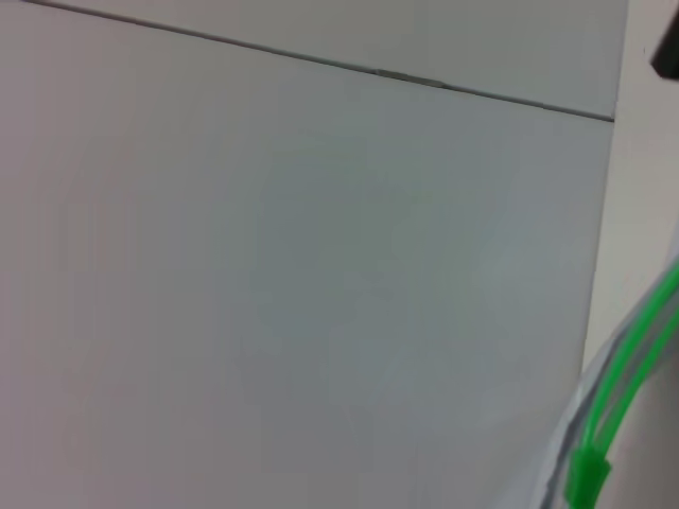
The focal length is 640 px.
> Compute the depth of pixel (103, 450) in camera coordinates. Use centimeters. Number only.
37.8
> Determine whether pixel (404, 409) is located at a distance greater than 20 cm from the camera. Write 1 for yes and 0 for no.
1
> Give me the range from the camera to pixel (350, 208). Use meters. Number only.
0.396
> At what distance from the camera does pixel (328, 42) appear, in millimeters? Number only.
388
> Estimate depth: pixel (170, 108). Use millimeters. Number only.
383
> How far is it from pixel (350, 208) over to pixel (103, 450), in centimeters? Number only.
20.3
